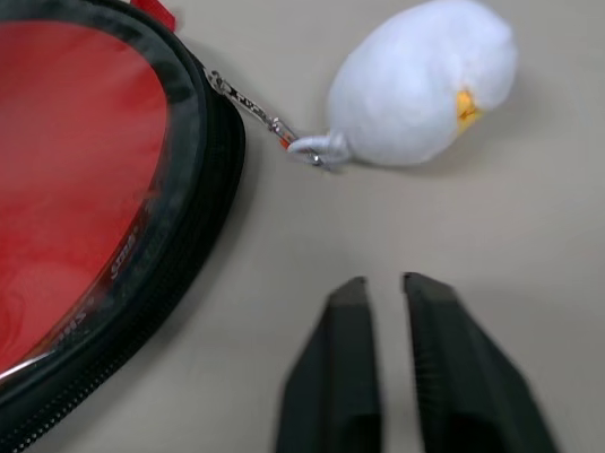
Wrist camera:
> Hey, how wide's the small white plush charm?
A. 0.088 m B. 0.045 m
B
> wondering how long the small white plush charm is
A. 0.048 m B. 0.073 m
B
